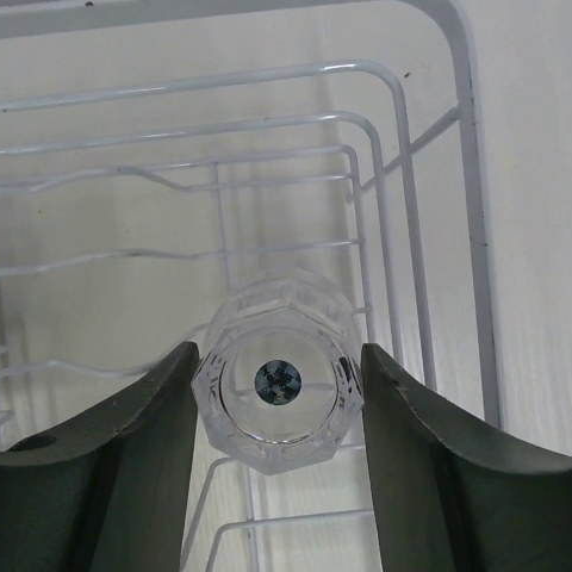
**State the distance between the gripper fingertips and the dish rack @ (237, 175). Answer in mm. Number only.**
111

